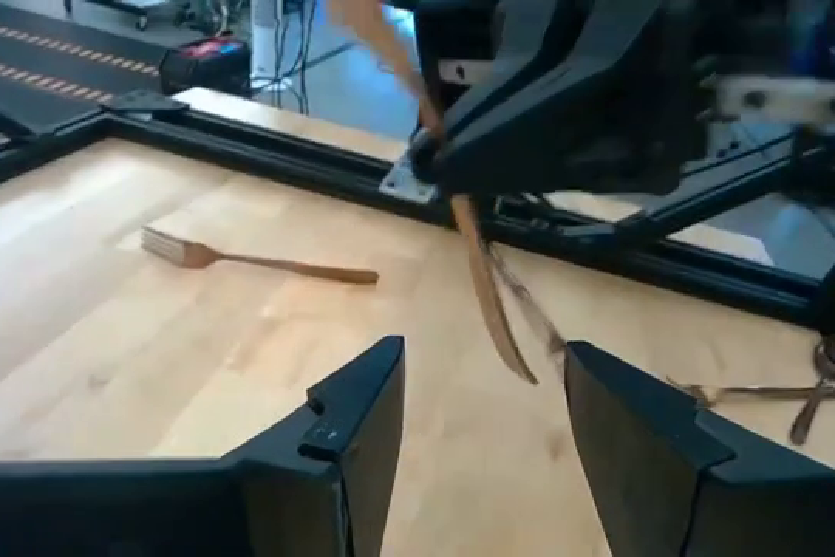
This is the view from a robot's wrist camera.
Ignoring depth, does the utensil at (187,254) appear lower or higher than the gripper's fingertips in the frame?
Higher.

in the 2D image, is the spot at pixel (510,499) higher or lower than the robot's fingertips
Lower.

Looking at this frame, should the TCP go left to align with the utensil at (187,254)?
Yes.

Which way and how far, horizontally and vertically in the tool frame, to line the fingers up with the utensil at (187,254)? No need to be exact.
Left by 208 millimetres, then down by 52 millimetres.

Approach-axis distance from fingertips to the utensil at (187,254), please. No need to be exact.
264 millimetres.

